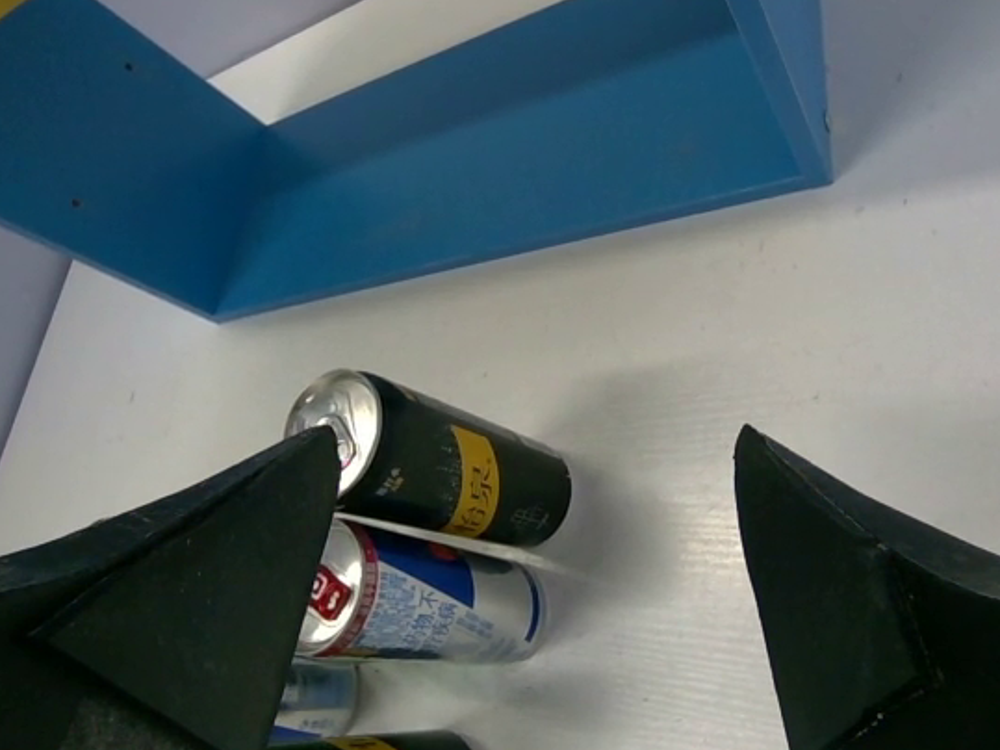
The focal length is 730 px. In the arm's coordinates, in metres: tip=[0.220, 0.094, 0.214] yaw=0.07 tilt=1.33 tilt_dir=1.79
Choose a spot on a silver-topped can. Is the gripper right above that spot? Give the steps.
Silver-topped can: at (392, 594)
Where the gripper would land: (807, 571)
Error right in the image ≈ -0.129 m
Error up in the image ≈ -0.014 m
Image right, in the arm's axes = (cos(yaw), sin(yaw)) = (cos(0.07), sin(0.07)) = (0.998, 0.070)
Image up, in the arm's axes = (-sin(yaw), cos(yaw)) = (-0.070, 0.998)
Move = error right × image right + error up × image up = -0.129 × (0.998, 0.070) + (-0.014) × (-0.070, 0.998) = (-0.128, -0.023) m
Goal = tip + move = (0.220, 0.094) + (-0.128, -0.023) = (0.092, 0.071) m
Length of the move = √((-0.128)² + (-0.023)²) = 0.130 m
Lined up (within 0.02 m)? 0.130 ≥ 0.02, so no
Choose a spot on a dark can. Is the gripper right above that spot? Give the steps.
Dark can: at (425, 465)
Where the gripper would land: (807, 571)
Error right in the image ≈ -0.114 m
Error up in the image ≈ 0.035 m
Image right, in the arm's axes = (cos(yaw), sin(yaw)) = (cos(0.07), sin(0.07)) = (0.998, 0.070)
Image up, in the arm's axes = (-sin(yaw), cos(yaw)) = (-0.070, 0.998)
Move = error right × image right + error up × image up = -0.114 × (0.998, 0.070) + 0.035 × (-0.070, 0.998) = (-0.116, 0.027) m
Goal = tip + move = (0.220, 0.094) + (-0.116, 0.027) = (0.104, 0.121) m
Length of the move = √((-0.116)² + 0.027²) = 0.119 m
Lined up (within 0.02 m)? 0.119 ≥ 0.02, so no
